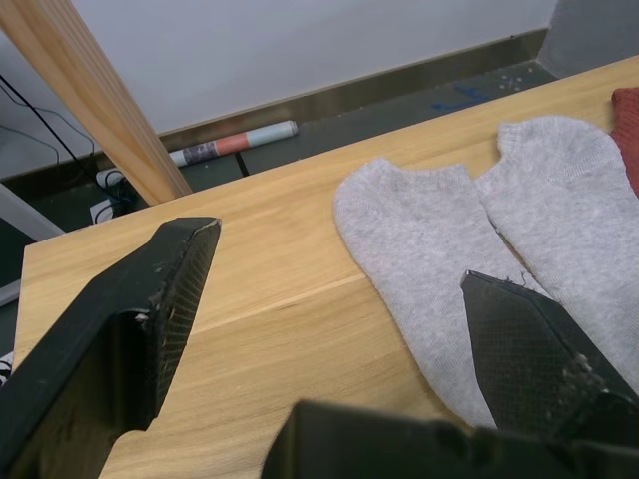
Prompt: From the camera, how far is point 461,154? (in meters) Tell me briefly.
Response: The distance between the lens and point 461,154 is 0.264 meters.

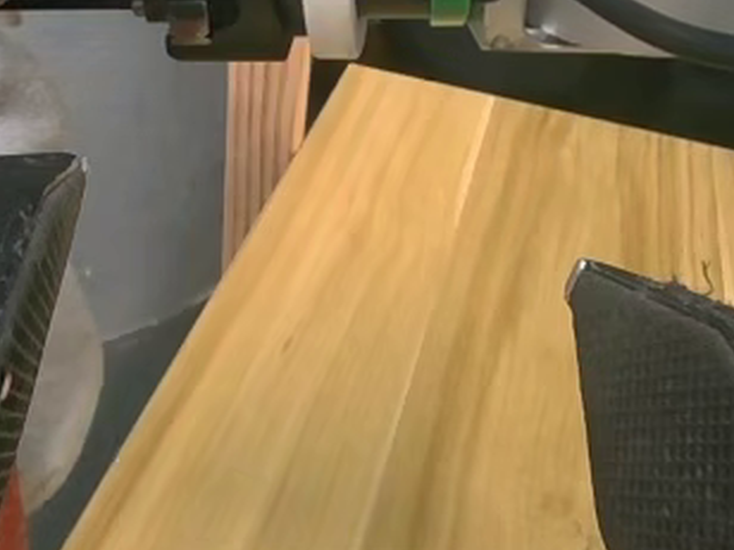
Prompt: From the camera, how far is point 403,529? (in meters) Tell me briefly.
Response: The distance between the lens and point 403,529 is 0.370 meters.

